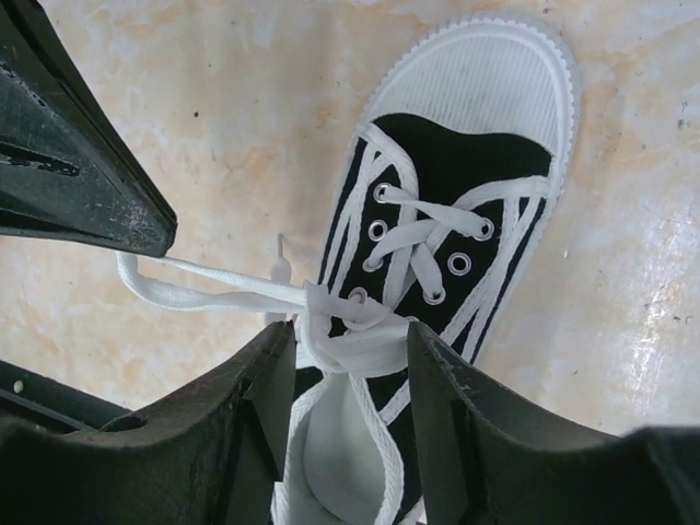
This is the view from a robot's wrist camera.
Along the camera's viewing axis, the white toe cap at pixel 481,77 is 17.5 centimetres out.
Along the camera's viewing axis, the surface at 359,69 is 23.5 centimetres out.
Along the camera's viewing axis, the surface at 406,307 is 17.8 centimetres out.
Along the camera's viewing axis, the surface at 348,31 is 23.4 centimetres out.
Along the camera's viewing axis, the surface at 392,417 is 17.2 centimetres out.
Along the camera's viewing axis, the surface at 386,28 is 22.7 centimetres out.
